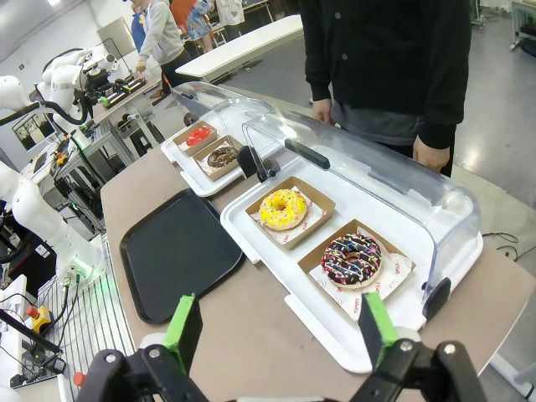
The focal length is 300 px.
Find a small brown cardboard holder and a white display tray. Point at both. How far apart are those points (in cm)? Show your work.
Small brown cardboard holder: at (319, 213), depth ≈ 57.3 cm
White display tray: at (336, 331), depth ≈ 40.8 cm
Offset across the image ≈ 16.9 cm
Depth offset = 57.3 - 40.8 = 16.5 cm
Straight-line distance = √(offset across the image² + depth offset²) = √(16.9² + 16.5²) = 23.6 cm
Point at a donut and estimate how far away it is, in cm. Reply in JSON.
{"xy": [350, 263], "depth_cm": 43.5}
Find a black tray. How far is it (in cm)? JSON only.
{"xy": [177, 251], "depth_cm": 65.6}
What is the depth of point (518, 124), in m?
1.578
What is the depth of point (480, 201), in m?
1.347
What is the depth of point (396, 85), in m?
0.587
